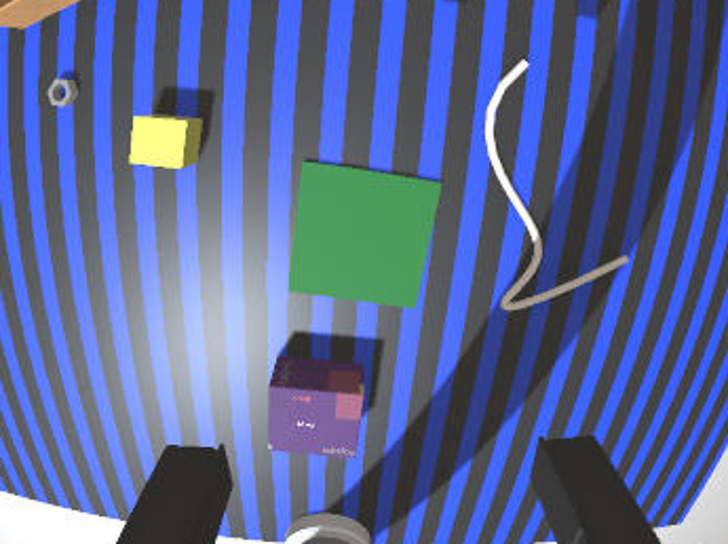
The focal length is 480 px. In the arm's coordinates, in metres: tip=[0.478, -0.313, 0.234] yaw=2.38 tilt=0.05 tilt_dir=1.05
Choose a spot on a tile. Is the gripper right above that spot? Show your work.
Tile: at (361, 235)
Going straight down, the gripper lands at: (364, 213)
Error right in the image ≈ -0.002 m
Error up in the image ≈ -0.015 m
Image right, in the arm's axes = (cos(yaw), sin(yaw)) = (cos(2.38), sin(2.38)) = (-0.724, 0.690)
Image up, in the arm's axes = (-sin(yaw), cos(yaw)) = (-0.690, -0.724)
Move = error right × image right + error up × image up = -0.002 × (-0.724, 0.690) + (-0.015) × (-0.690, -0.724) = (0.012, 0.009) m
Goal = tip + move = (0.478, -0.313) + (0.012, 0.009) = (0.490, -0.304) m
Distance to move = √(0.012² + 0.009²) = 0.015 m
Lined up (within 0.02 m)? 0.015 < 0.02, so yes
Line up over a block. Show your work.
Block: at (165, 140)
Going straight down, the gripper lands at: (364, 213)
Error right in the image ≈ -0.124 m
Error up in the image ≈ 0.060 m
Image right, in the arm's axes = (cos(yaw), sin(yaw)) = (cos(2.38), sin(2.38)) = (-0.724, 0.690)
Image up, in the arm's axes = (-sin(yaw), cos(yaw)) = (-0.690, -0.724)
Move = error right × image right + error up × image up = -0.124 × (-0.724, 0.690) + 0.060 × (-0.690, -0.724) = (0.048, -0.129) m
Goal = tip + move = (0.478, -0.313) + (0.048, -0.129) = (0.526, -0.442) m
Distance to move = √(0.048² + (-0.129)²) = 0.138 m
Lined up before the move (within 0.02 m)? 0.138 ≥ 0.02, so no
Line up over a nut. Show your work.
Nut: at (68, 93)
Going straight down, the gripper lands at: (364, 213)
Error right in the image ≈ -0.207 m
Error up in the image ≈ 0.104 m
Image right, in the arm's axes = (cos(yaw), sin(yaw)) = (cos(2.38), sin(2.38)) = (-0.724, 0.690)
Image up, in the arm's axes = (-sin(yaw), cos(yaw)) = (-0.690, -0.724)
Move = error right × image right + error up × image up = -0.207 × (-0.724, 0.690) + 0.104 × (-0.690, -0.724) = (0.078, -0.218) m
Goal = tip + move = (0.478, -0.313) + (0.078, -0.218) = (0.556, -0.531) m
Distance to move = √(0.078² + (-0.218)²) = 0.232 m
Lined up before the move (within 0.02 m)? 0.232 ≥ 0.02, so no
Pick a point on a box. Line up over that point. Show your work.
Box: at (315, 405)
Going straight down, the gripper lands at: (364, 213)
Error right in the image ≈ -0.038 m
Error up in the image ≈ -0.127 m
Image right, in the arm's axes = (cos(yaw), sin(yaw)) = (cos(2.38), sin(2.38)) = (-0.724, 0.690)
Image up, in the arm's axes = (-sin(yaw), cos(yaw)) = (-0.690, -0.724)
Move = error right × image right + error up × image up = -0.038 × (-0.724, 0.690) + (-0.127) × (-0.690, -0.724) = (0.115, 0.066) m
Goal = tip + move = (0.478, -0.313) + (0.115, 0.066) = (0.593, -0.247) m
Distance to move = √(0.115² + 0.066²) = 0.133 m
Lined up before the move (within 0.02 m)? 0.133 ≥ 0.02, so no
